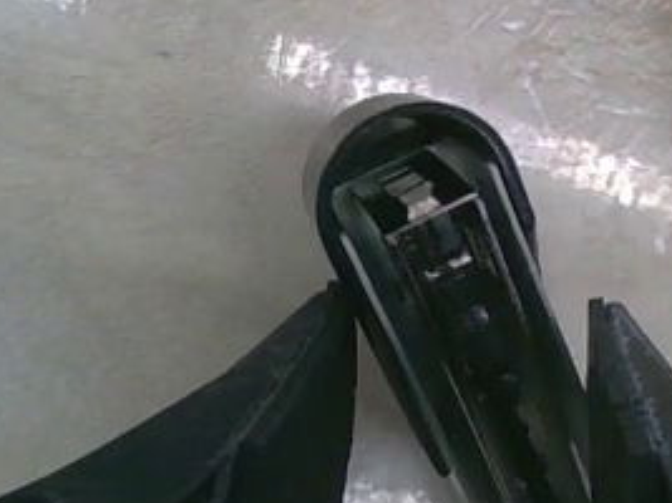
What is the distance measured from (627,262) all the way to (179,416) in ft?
0.376

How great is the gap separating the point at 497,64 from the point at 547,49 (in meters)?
0.011

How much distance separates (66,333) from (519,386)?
0.079 m

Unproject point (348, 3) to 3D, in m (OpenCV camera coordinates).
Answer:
(0.002, -0.045, 0.178)

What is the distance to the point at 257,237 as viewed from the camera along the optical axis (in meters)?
0.181

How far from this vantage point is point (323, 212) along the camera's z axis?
137mm

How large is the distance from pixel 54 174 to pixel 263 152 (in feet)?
0.112

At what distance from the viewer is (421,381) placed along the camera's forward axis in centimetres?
14.2

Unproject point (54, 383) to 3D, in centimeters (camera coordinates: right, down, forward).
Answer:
(-4.6, 2.2, 17.9)

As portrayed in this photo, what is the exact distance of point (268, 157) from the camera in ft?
0.588

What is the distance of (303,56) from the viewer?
0.584ft

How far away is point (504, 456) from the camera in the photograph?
14.5 centimetres

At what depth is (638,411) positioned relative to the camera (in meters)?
0.098

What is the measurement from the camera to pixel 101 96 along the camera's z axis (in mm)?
174

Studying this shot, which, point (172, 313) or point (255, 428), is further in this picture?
point (172, 313)

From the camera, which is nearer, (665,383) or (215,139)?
(665,383)

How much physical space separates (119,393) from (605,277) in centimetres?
9.2

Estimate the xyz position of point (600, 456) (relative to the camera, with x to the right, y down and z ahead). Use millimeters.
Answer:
(30, 24, 111)

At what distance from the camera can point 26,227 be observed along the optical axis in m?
0.175

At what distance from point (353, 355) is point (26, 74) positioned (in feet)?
0.250
